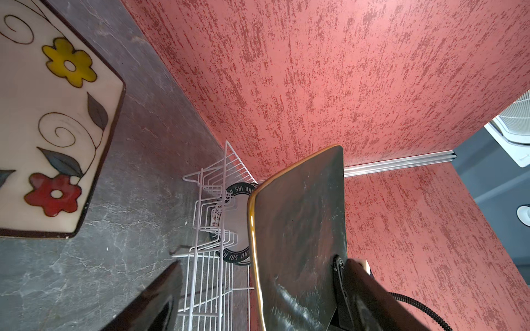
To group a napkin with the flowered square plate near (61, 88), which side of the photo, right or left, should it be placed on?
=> Left
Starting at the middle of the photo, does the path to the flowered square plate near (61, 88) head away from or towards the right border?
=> Away from
